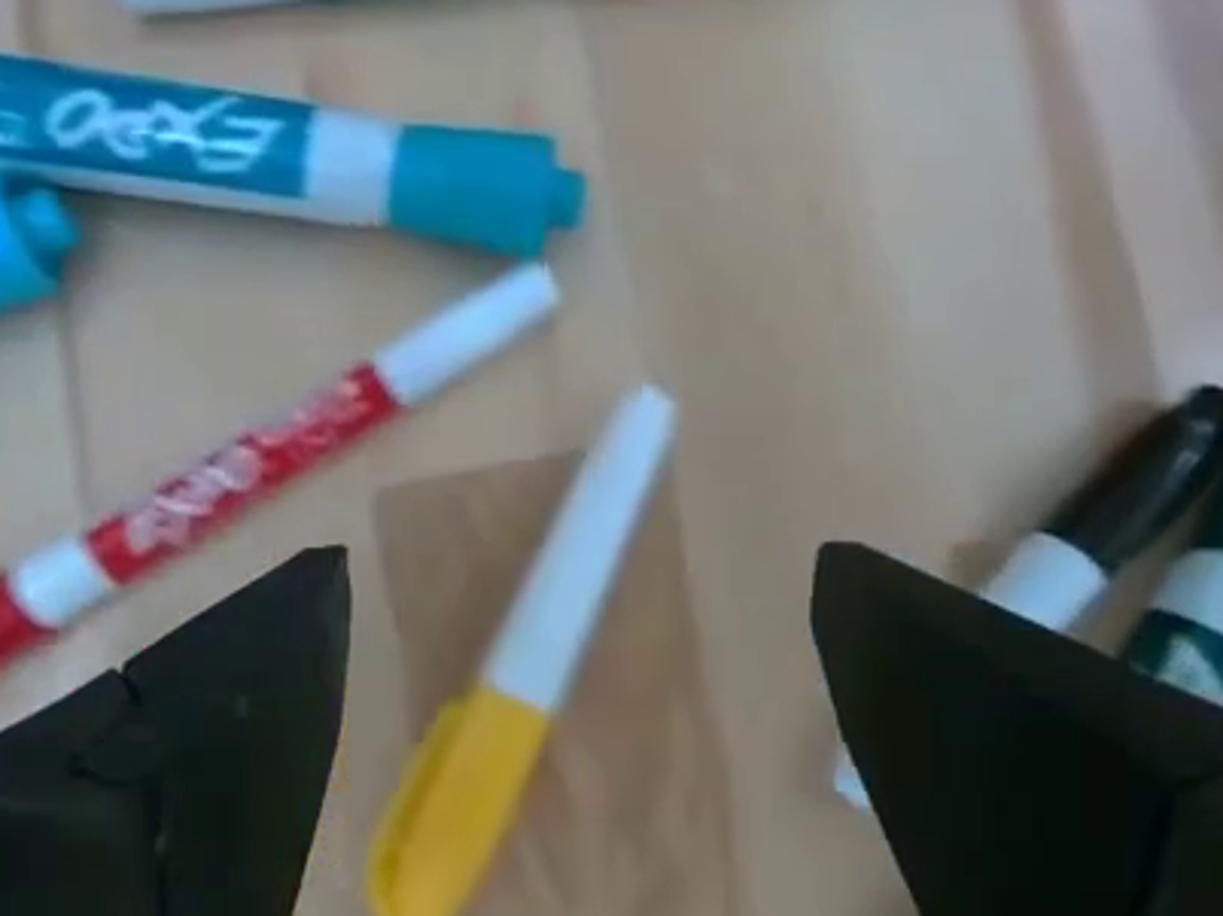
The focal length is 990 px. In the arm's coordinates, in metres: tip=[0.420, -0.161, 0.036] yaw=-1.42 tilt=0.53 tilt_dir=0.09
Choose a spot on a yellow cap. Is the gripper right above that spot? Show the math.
Yellow cap: pixel (463, 804)
Spot straight below the gripper: (565, 598)
Offset right in the picture ≈ -0.015 m
Offset up in the picture ≈ -0.029 m
Picture right, in the arm's axes = (cos(yaw), sin(yaw)) = (cos(-1.42), sin(-1.42)) = (0.150, -0.989)
Picture up, in the arm's axes = (-sin(yaw), cos(yaw)) = (0.989, 0.150)
Move = offset right · picture right + offset up · picture up = -0.015 · (0.150, -0.989) + (-0.029) · (0.989, 0.150) = (-0.031, 0.010) m
Goal = tip + move = (0.420, -0.161) + (-0.031, 0.010) = (0.389, -0.151) m
Distance to move = √((-0.031)² + 0.010²) = 0.033 m
Lined up (within 0.02 m)? 0.033 ≥ 0.02, so no
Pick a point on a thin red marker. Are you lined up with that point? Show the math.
Thin red marker: pixel (177, 512)
Spot straight below the gripper: (565, 598)
Offset right in the picture ≈ -0.056 m
Offset up in the picture ≈ 0.012 m
Picture right, in the arm's axes = (cos(yaw), sin(yaw)) = (cos(-1.42), sin(-1.42)) = (0.150, -0.989)
Picture up, in the arm's axes = (-sin(yaw), cos(yaw)) = (0.989, 0.150)
Move = offset right · picture right + offset up · picture up = -0.056 · (0.150, -0.989) + 0.012 · (0.989, 0.150) = (0.003, 0.057) m
Goal = tip + move = (0.420, -0.161) + (0.003, 0.057) = (0.423, -0.104) m
Distance to move = √(0.003² + 0.057²) = 0.057 m
Lined up (within 0.02 m)? 0.057 ≥ 0.02, so no
